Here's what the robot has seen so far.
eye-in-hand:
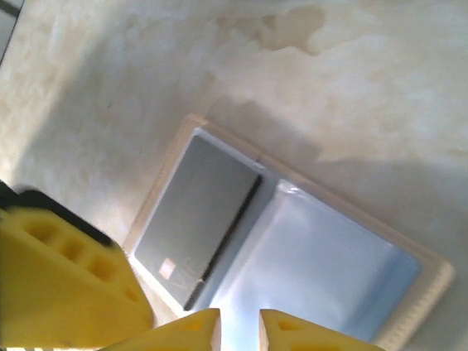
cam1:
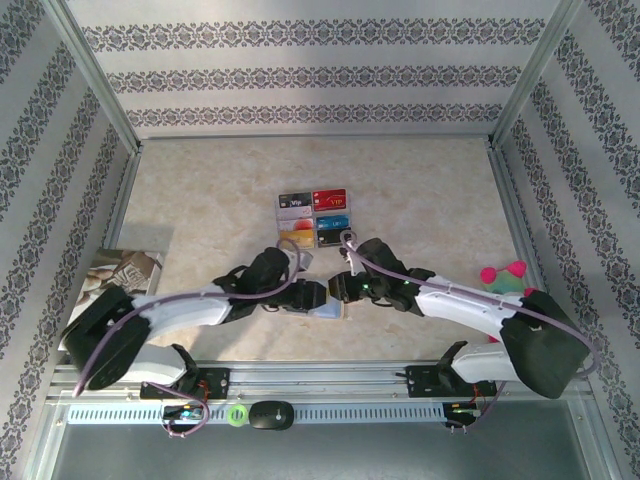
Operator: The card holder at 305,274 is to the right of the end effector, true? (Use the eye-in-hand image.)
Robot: yes
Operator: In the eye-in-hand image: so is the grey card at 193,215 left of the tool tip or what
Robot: yes
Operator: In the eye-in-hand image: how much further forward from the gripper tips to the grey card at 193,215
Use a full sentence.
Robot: The grey card at 193,215 lies ahead of the gripper tips, along the gripper axis, by 104 millimetres.
